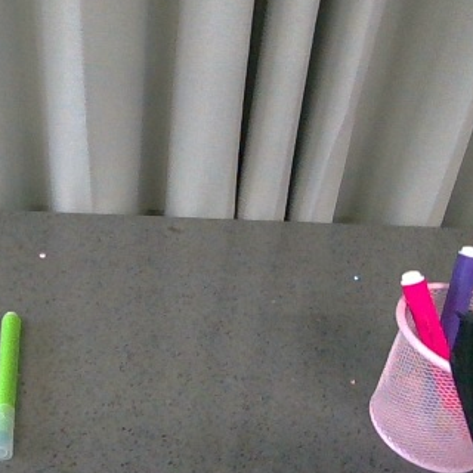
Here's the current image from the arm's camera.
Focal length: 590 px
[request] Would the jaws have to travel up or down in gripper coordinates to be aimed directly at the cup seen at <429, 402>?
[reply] Down
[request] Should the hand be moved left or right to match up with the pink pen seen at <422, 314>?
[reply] Right
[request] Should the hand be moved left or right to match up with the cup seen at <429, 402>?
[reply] Right
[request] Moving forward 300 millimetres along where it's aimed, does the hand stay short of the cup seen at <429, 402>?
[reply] No
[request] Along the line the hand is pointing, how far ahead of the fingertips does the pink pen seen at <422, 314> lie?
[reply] 0.206 metres
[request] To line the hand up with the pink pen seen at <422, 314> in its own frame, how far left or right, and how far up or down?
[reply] Right: 0.157 metres, down: 0.168 metres
